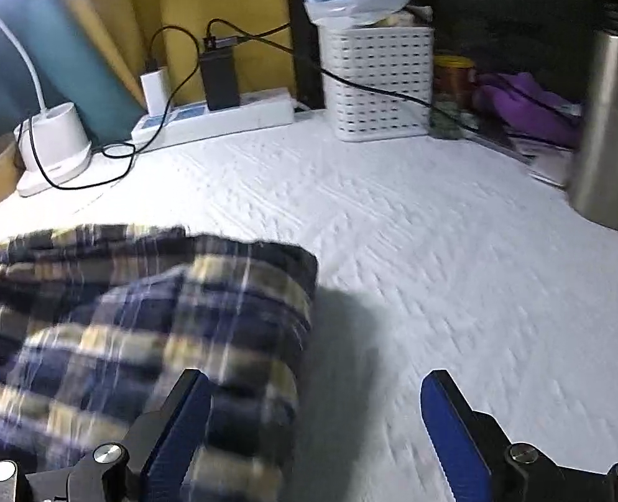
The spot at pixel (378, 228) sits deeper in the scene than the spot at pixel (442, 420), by 18 cm.
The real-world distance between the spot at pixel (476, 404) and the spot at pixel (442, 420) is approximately 9 cm.
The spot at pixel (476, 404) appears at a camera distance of 16 cm.
